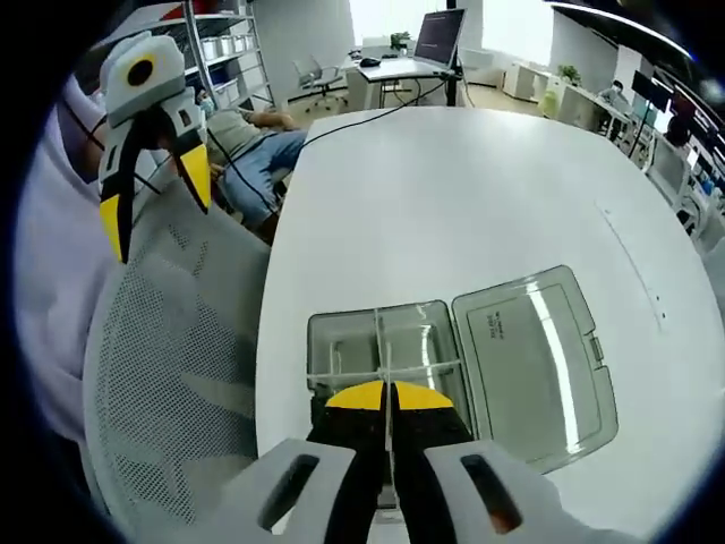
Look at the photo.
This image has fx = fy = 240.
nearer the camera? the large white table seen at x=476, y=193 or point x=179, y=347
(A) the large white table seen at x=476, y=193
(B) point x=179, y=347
B
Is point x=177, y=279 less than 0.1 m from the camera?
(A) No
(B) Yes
A
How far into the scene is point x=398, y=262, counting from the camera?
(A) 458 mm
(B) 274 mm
B
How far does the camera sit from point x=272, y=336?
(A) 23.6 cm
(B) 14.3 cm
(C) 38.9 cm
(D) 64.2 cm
A
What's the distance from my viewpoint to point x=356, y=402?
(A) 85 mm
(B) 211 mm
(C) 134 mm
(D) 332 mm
A
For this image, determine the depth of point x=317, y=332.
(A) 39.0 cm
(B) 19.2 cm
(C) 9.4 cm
B
